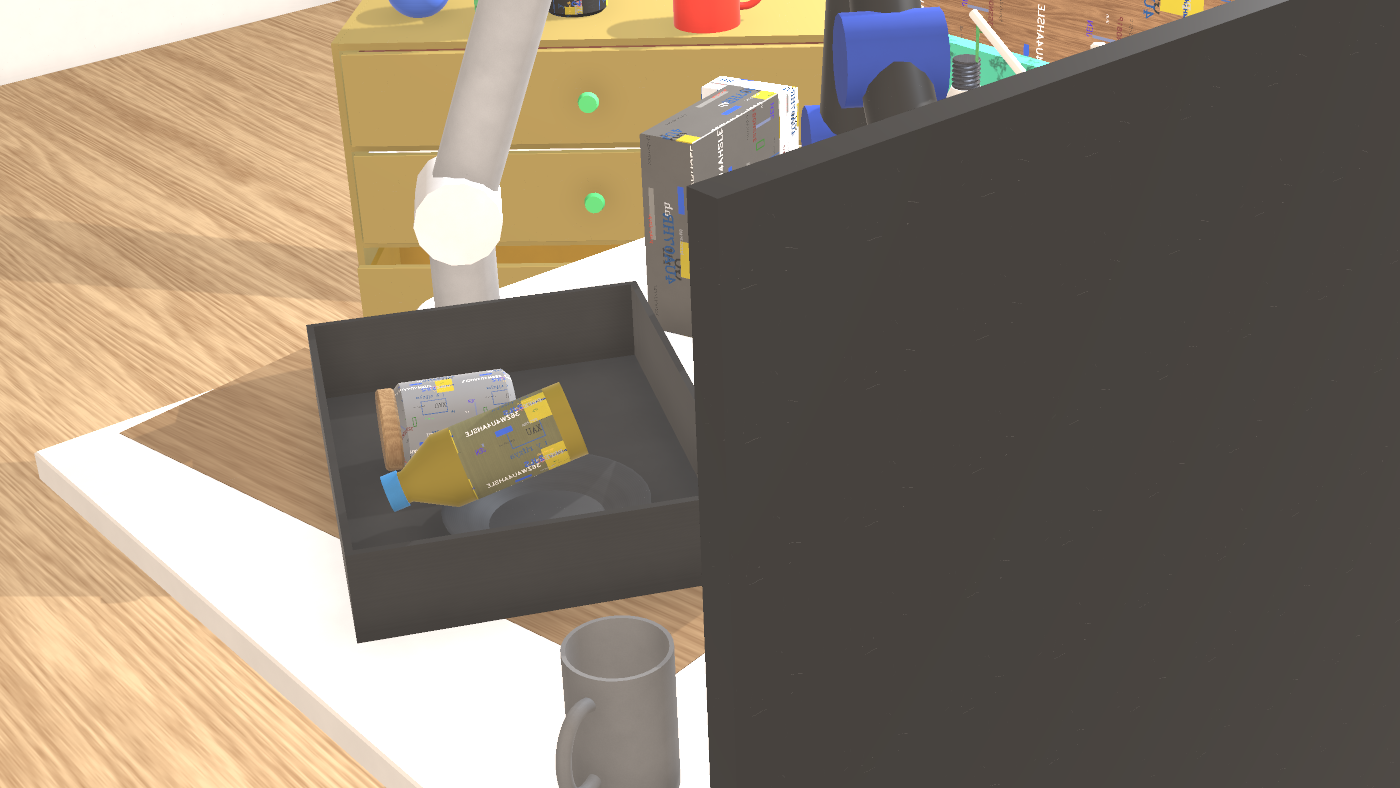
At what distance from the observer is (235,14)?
5.085 meters

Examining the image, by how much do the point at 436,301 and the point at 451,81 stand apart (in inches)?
31.11

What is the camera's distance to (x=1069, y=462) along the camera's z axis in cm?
101.8

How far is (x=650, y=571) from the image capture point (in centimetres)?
143.8

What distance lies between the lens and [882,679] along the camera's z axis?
3.196ft

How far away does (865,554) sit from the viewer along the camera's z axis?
930mm

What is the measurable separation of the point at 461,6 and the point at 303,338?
0.921 metres

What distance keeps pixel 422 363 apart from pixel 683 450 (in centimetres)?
27.5

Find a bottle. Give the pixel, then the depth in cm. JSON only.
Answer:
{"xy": [489, 452], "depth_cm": 149.6}

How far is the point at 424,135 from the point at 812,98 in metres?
0.516

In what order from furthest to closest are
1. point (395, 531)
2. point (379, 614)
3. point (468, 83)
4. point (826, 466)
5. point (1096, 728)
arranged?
point (468, 83), point (395, 531), point (379, 614), point (1096, 728), point (826, 466)

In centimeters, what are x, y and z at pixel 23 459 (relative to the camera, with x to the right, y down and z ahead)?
(-105.9, 10.3, 302.5)

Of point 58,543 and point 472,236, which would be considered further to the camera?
point 58,543

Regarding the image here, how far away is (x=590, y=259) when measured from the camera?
2.012 meters

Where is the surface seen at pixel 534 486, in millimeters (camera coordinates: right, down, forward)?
(-135, 76, 1578)

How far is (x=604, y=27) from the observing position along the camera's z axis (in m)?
2.546

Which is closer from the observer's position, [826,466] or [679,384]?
[826,466]

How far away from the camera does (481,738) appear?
4.265ft
